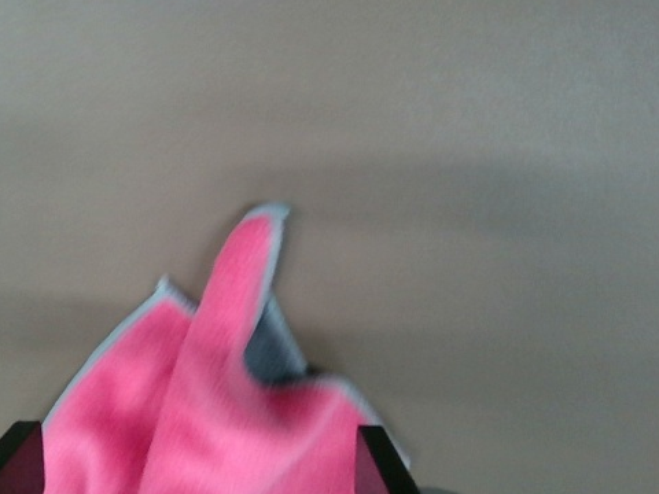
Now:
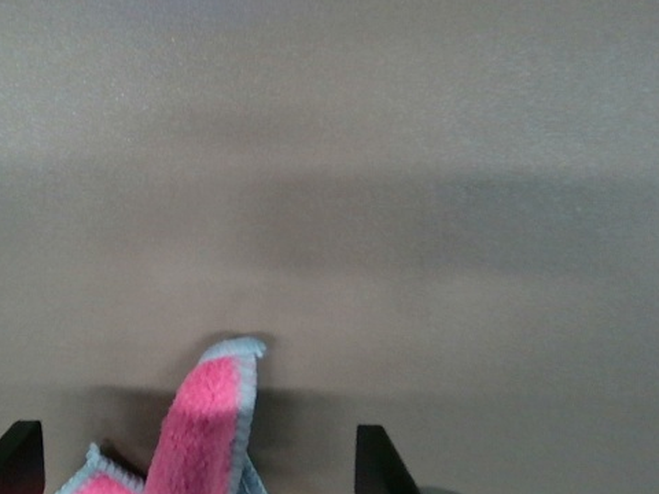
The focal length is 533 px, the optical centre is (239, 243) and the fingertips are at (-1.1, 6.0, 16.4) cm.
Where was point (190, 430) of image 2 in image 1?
[236, 261]
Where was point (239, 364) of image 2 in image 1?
[271, 221]
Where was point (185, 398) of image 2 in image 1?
[232, 244]
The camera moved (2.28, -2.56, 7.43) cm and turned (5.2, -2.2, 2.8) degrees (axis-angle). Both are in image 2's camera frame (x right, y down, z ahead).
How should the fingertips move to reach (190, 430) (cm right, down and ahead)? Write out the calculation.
Match in image 1: (236, 261)
Lens distortion: small
Without the rotation = (236, 261) rotated by (-5.2, 2.2, -2.8) degrees = (259, 309)
Parallax in y = 309 - 430 = -121 px
Pixels from centre = 309 - 243 = 66 px
Depth = (focal length * move down - pixels from centre * move ahead) / parallax = (533 * (-2.56) - 66 * 7.43) / (-121) = (-1364.48 - 490.38) / (-121) = -1854.86 / (-121) = 15.3 cm
Right of the camera = (x - centre x) * depth / focal length = (190 - 239) * 15.3 / 533 = -1.4 cm
Down from the camera = (y - centre y) * depth / focal length = (430 - 243) * 15.3 / 533 = 5.4 cm
From the fingertips = (right, down, depth) - fingertips = (-1.4, 5.4, 15.3) - (-1.1, 6.0, 16.4) = (-0.3, -0.6, -1.1) cm
Would the fingertips close on that exact spot? yes
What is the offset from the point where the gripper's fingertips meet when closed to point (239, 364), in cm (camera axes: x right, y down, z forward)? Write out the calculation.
Match in image 1: (271, 221)
Lens distortion: small
Without the rotation = (271, 221) rotated by (-5.2, 2.2, -2.8) degrees = (292, 267)
Parallax in y = 267 - 364 = -97 px
Pixels from centre = 267 - 243 = 24 px
Depth = (focal length * move down - pixels from centre * move ahead) / parallax = (533 * (-2.56) - 24 * 7.43) / (-97) = (-1364.48 - 178.32) / (-97) = -1542.8 / (-97) = 15.9 cm
Right of the camera = (x - centre x) * depth / focal length = (239 - 239) * 15.9 / 533 = 0.0 cm
Down from the camera = (y - centre y) * depth / focal length = (364 - 243) * 15.9 / 533 = 3.6 cm
From the fingertips = (right, down, depth) - fingertips = (0.0, 3.6, 15.9) - (-1.1, 6.0, 16.4) = (1.1, -2.4, -0.5) cm
Would the fingertips close on that exact spot? no
